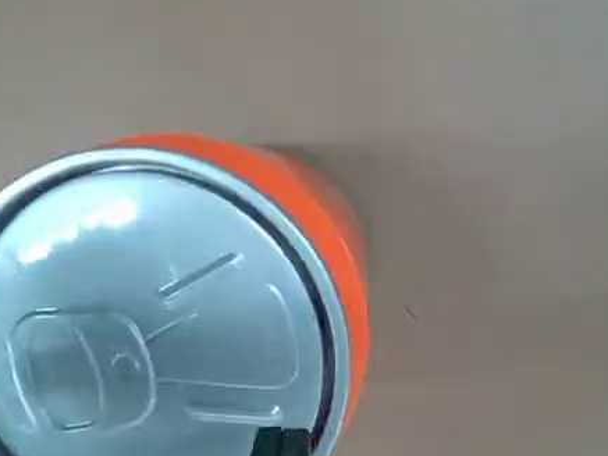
which nearer the spot at pixel 381,278 vs the spot at pixel 42,191: The spot at pixel 42,191
front-most of the spot at pixel 270,214, the spot at pixel 466,413: The spot at pixel 270,214
the spot at pixel 413,260 observed depth: 15.0 in
range to the spot at pixel 383,2: 14.6 in
range to the spot at pixel 312,307: 7.3 in
